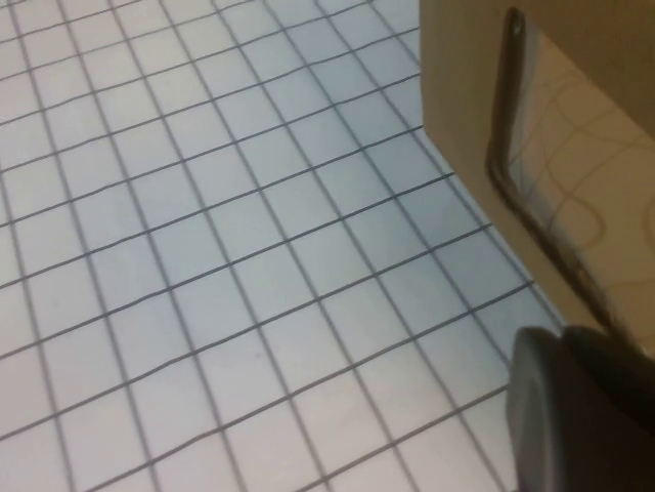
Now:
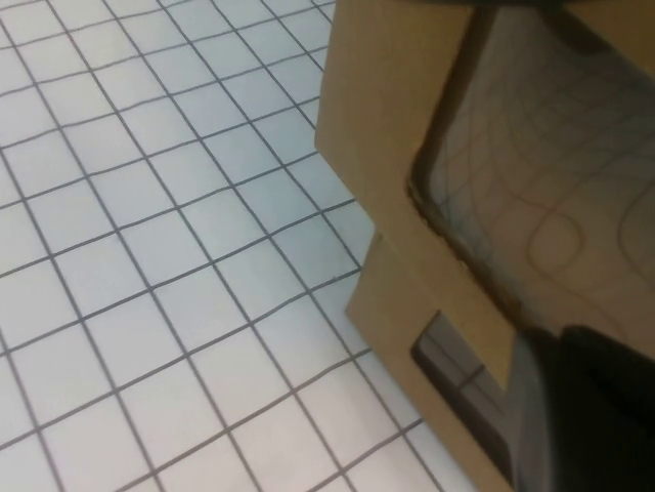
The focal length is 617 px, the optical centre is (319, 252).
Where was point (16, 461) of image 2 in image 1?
[297, 323]
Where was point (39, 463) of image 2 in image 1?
[315, 325]
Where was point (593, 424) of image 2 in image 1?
on the gripper
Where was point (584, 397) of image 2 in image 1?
on the gripper
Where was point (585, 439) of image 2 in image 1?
on the gripper
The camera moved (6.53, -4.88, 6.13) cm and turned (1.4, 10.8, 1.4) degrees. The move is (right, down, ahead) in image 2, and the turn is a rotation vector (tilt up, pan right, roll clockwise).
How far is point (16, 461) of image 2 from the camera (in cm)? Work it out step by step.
Same point in image 1: (297, 323)
Lens distortion: small
Corrected for the turn = (297, 323) rotated by (-1.4, -10.8, -1.4) degrees = (180, 342)
Parallax in x = 180 - 16 = 164 px
Pixels from centre = 180 - 319 = -139 px
Depth = (focal length × move right - pixels from centre × move ahead) / parallax = (617 × 6.53 - (-139) × 6.13) / 164 = (4029.01 - (-852.07)) / 164 = 4881.08 / 164 = 29.8 cm
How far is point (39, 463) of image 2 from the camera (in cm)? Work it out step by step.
Same point in image 1: (315, 325)
Lens distortion: small
Corrected for the turn = (315, 325) rotated by (-1.4, -10.8, -1.4) degrees = (199, 343)
Parallax in x = 199 - 39 = 160 px
Pixels from centre = 199 - 319 = -120 px
Depth = (focal length × move right - pixels from centre × move ahead) / parallax = (617 × 6.53 - (-120) × 6.13) / 160 = (4029.01 - (-735.6)) / 160 = 4764.61 / 160 = 29.8 cm
